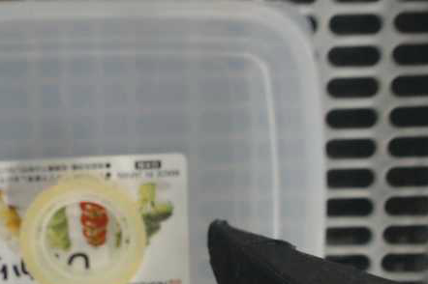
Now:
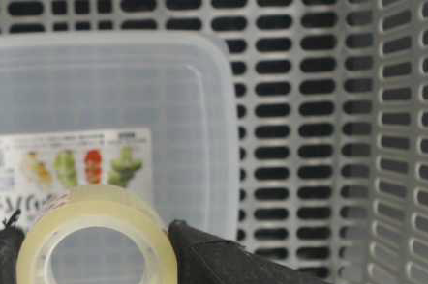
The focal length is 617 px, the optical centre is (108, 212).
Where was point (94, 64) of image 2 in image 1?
[96, 49]
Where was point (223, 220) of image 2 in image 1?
out of view
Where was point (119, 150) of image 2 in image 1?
[136, 187]
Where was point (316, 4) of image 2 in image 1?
out of view
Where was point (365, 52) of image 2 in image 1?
out of view
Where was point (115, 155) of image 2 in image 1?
[130, 195]
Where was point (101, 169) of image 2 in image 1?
[107, 217]
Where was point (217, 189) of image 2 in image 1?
hidden
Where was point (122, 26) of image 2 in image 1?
out of view
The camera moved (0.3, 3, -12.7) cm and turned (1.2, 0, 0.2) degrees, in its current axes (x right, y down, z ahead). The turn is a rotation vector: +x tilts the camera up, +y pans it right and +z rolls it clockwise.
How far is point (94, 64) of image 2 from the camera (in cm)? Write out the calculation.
Same point in image 1: (96, 49)
Lens distortion: small
With the camera's turn undone = (96, 49) rotated by (-1.2, 0, -0.2) degrees = (96, 63)
Parallax in x = 96 − 94 = 2 px, too small to triangulate
Depth ≈ 33.5 cm
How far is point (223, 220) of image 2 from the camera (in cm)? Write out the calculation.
Same point in image 1: out of view, so can't triangulate
Depth ≈ 34.8 cm
